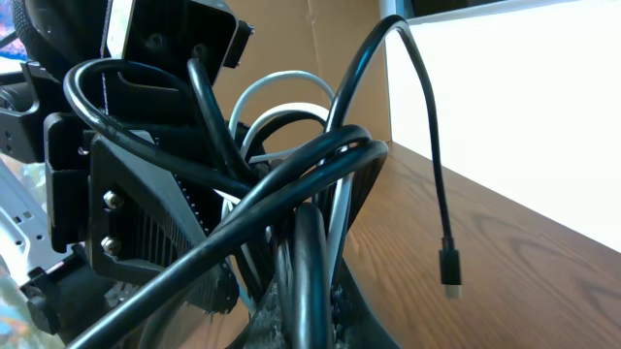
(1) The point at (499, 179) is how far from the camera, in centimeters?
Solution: approximately 66.7cm
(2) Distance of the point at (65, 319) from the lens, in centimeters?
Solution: approximately 37.6cm
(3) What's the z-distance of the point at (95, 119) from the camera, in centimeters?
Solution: approximately 9.8cm
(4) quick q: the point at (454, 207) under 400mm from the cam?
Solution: no
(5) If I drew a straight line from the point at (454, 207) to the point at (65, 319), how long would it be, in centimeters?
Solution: approximately 66.7cm
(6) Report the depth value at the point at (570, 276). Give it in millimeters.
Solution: approximately 446mm
